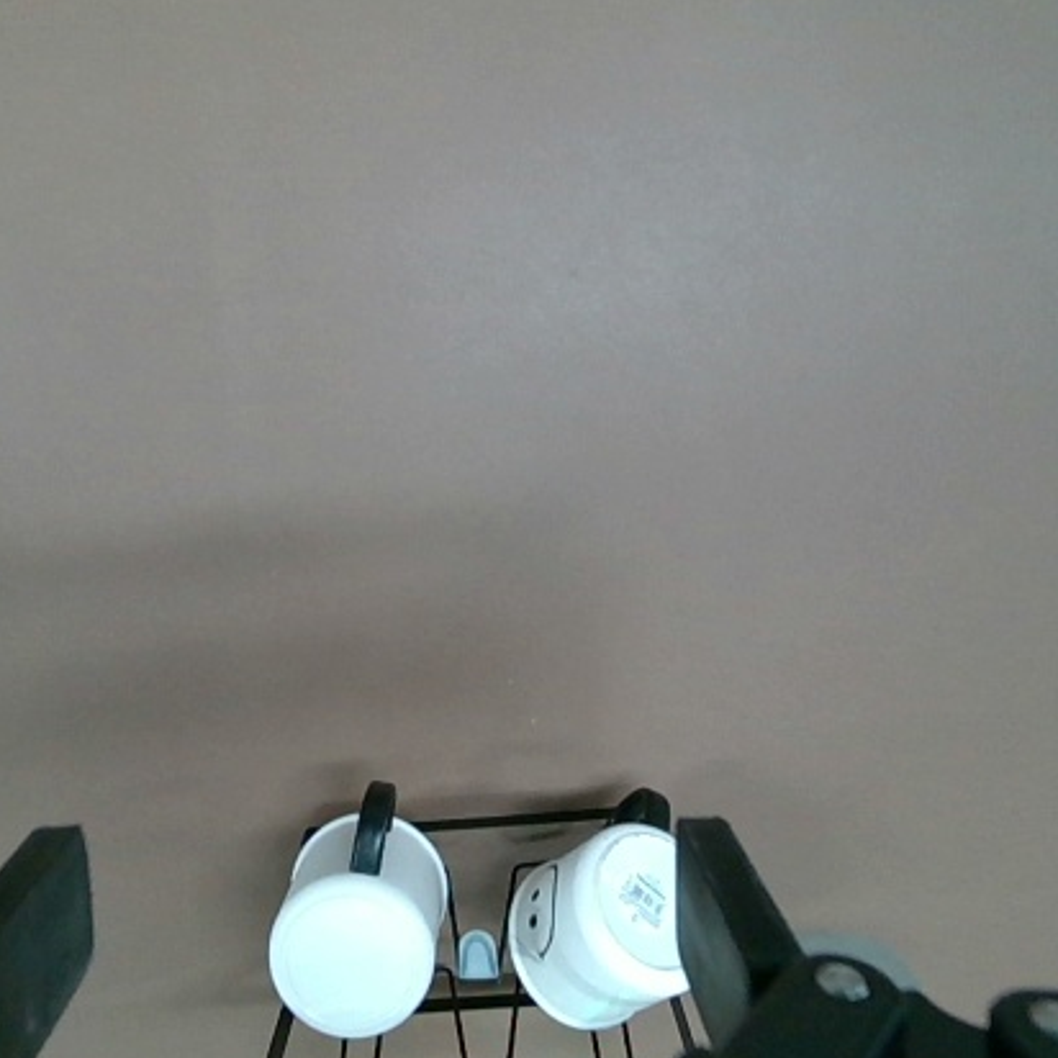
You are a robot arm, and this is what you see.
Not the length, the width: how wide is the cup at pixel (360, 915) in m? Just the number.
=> 0.082
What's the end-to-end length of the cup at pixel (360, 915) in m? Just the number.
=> 0.116
